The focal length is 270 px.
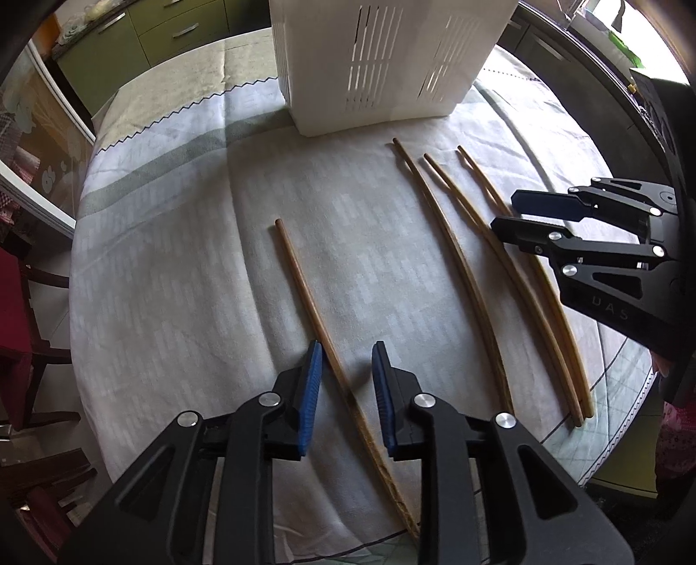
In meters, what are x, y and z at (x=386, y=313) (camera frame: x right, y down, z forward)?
(0.021, 0.015, 0.135)

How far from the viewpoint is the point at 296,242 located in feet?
0.458

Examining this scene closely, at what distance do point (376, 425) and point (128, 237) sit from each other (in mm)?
189

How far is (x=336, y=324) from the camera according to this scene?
132 mm

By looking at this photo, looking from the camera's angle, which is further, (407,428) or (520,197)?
(520,197)

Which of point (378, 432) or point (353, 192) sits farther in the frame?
point (353, 192)

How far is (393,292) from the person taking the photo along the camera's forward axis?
0.138 metres

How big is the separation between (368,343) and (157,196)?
163 mm

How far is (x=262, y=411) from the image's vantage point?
70 millimetres

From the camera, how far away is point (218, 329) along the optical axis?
12.5 cm

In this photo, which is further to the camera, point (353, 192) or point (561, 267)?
point (353, 192)

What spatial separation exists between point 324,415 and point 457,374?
0.074m

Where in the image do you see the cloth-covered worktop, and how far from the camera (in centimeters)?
(174, 261), 13.1 centimeters

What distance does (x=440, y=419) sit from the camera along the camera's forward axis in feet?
0.216

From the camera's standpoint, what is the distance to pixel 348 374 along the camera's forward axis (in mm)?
127

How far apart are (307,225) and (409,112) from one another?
4.56 inches

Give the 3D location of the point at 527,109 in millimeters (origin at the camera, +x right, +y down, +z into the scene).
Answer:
(205, -198, 200)

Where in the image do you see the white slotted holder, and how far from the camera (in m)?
(383,65), 0.111 m

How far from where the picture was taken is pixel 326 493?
0.110 meters
